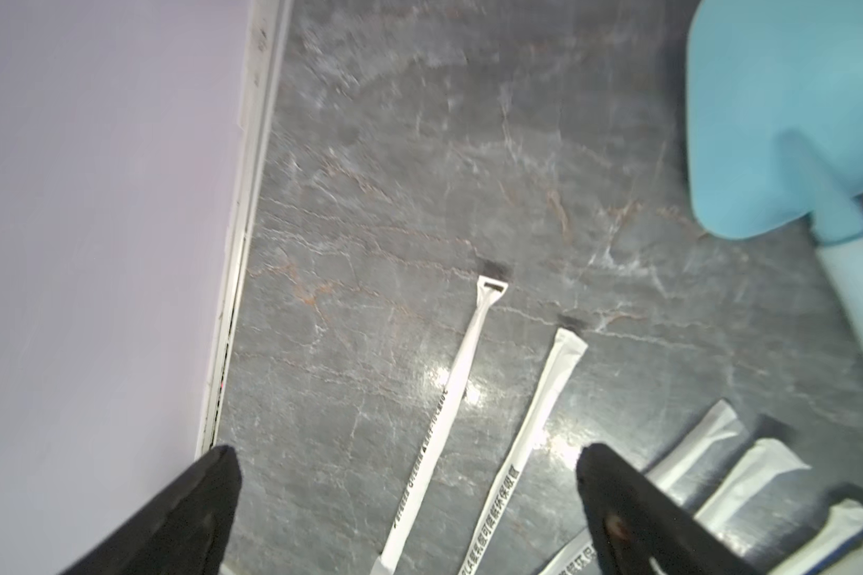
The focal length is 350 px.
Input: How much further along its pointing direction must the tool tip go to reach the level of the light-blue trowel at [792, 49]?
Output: It's 3.2 inches.
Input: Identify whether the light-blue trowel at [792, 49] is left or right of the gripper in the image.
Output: Hmm, right.
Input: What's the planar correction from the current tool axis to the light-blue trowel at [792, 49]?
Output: Go 5.4 inches right and 3.8 inches up.
